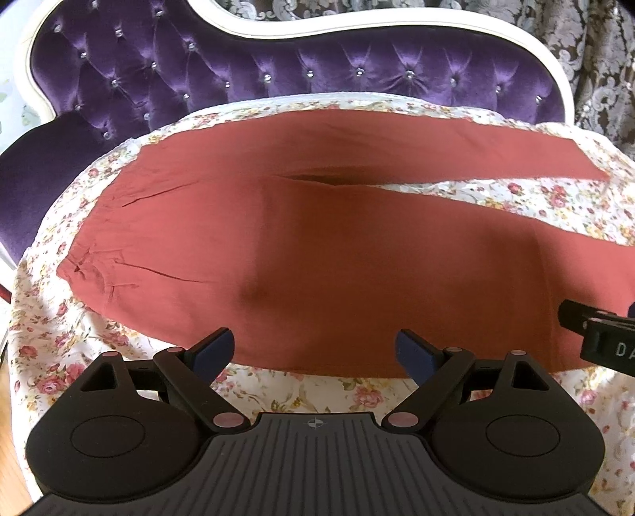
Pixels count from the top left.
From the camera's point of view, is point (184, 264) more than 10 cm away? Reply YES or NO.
YES
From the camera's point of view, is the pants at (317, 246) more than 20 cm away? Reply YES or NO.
YES
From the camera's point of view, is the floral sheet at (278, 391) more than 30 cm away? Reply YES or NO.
NO
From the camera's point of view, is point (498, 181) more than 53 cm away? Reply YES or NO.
NO
